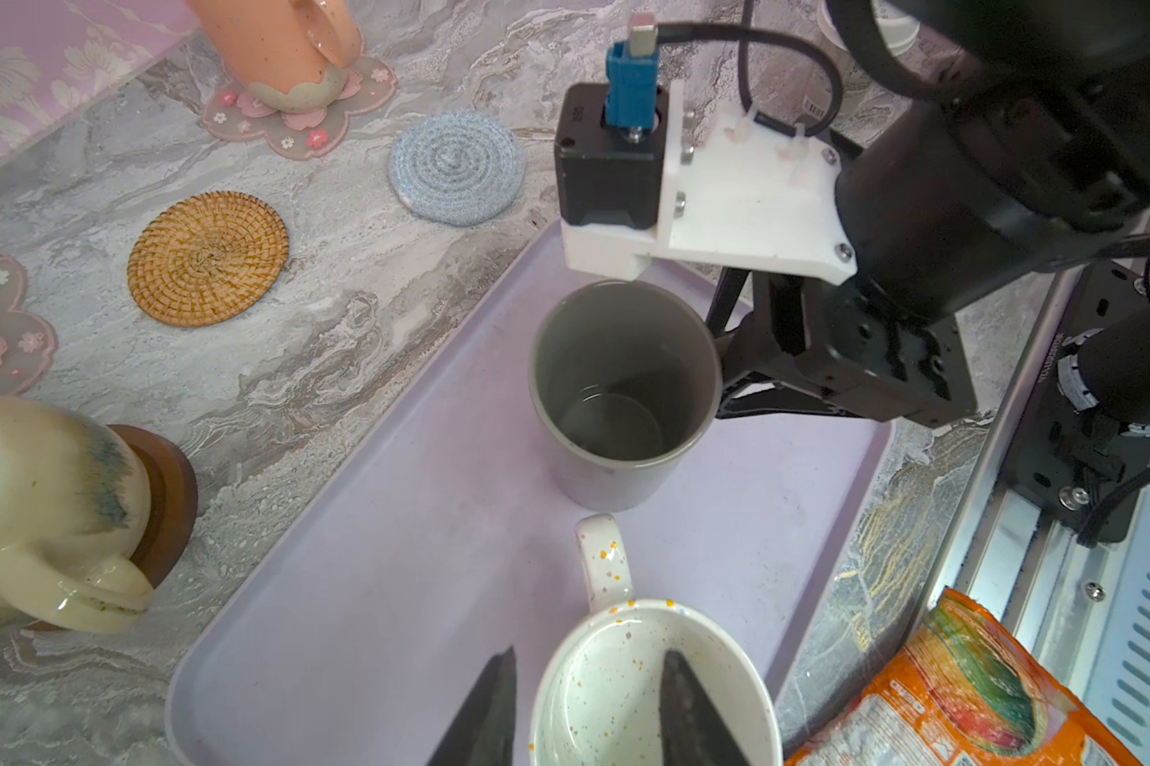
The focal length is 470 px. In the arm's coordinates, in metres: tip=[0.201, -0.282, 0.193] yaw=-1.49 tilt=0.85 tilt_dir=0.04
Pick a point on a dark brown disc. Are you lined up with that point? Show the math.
Dark brown disc: pixel (168, 477)
Where the gripper would land if lowered vertically: (581, 644)
Gap right in the image ≈ -0.243 m
Gap up in the image ≈ 0.082 m
Image right, in the arm's axes = (cos(yaw), sin(yaw)) = (cos(-1.49), sin(-1.49)) = (0.081, -0.997)
Image up, in the arm's axes = (-sin(yaw), cos(yaw)) = (0.997, 0.081)
Move = gap right × image right + gap up × image up = -0.243 × (0.081, -0.997) + 0.082 × (0.997, 0.081) = (0.062, 0.249) m
Goal = tip + move = (0.201, -0.282) + (0.062, 0.249) = (0.263, -0.033) m
Length of the move = √(0.062² + 0.249²) = 0.257 m
Lined up (within 0.02 m)? 0.257 ≥ 0.02, so no
